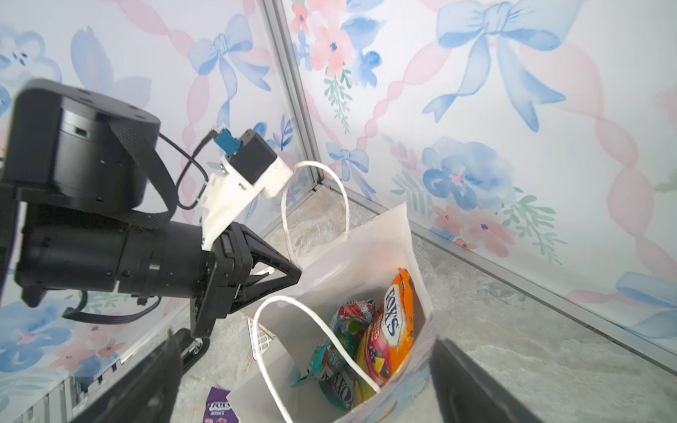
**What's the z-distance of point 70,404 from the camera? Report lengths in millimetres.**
461

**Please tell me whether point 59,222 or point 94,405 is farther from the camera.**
point 59,222

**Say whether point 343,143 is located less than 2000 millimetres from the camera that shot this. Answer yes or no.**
yes

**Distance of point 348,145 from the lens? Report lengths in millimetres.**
643

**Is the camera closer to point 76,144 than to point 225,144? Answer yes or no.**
yes

